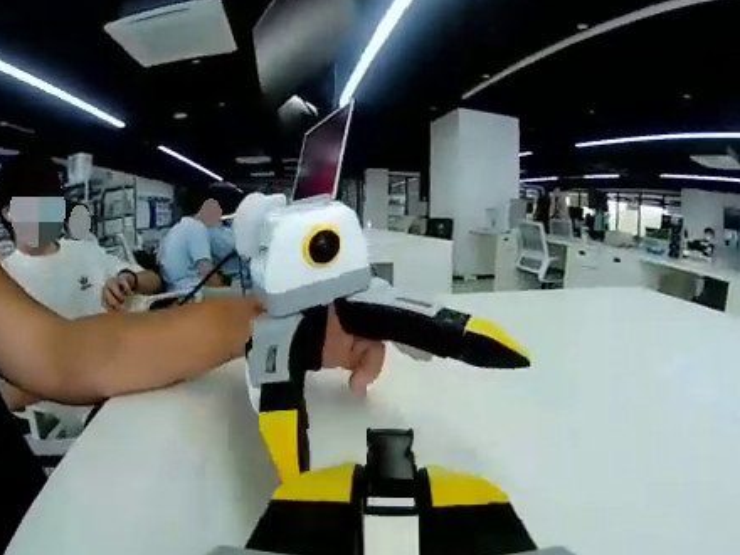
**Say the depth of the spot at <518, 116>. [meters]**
Approximately 4.668 m.

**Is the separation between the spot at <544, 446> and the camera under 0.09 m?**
Nope.

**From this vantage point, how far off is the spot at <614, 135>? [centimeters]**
Approximately 394.4 cm.

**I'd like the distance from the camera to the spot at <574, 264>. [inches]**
Approximately 109.5 in.

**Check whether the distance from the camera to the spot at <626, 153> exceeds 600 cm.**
Nope.

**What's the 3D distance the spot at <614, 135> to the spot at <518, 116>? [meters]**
Approximately 1.503 m.

